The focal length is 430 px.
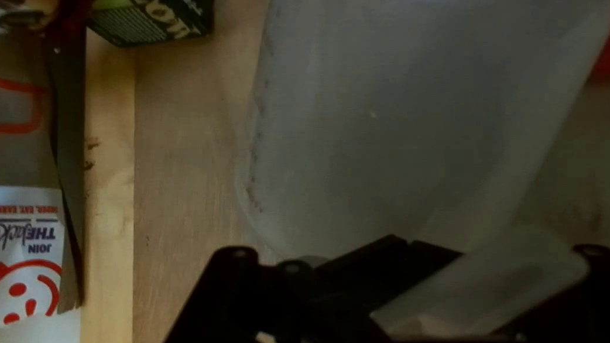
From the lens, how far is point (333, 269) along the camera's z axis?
0.135 meters

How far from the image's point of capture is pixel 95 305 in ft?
0.974

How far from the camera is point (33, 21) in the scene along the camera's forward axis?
20.4cm

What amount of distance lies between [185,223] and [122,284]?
0.203 feet

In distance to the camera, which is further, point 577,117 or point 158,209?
point 158,209

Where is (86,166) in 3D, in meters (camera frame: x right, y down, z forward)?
(-0.154, -0.003, 0.308)

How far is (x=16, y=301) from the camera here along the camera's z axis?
25.7 centimetres

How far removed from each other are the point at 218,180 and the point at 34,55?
13.7cm

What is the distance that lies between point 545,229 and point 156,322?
0.249 m

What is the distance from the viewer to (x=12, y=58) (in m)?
0.258

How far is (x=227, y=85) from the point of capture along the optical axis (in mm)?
290

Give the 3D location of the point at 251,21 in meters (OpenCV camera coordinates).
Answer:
(-0.036, -0.100, 0.292)

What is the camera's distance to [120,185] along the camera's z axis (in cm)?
30.1

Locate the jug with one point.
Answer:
[408, 118]

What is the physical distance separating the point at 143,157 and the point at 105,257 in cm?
7.4

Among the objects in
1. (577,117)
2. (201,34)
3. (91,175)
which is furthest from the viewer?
(91,175)

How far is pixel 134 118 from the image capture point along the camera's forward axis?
0.303m
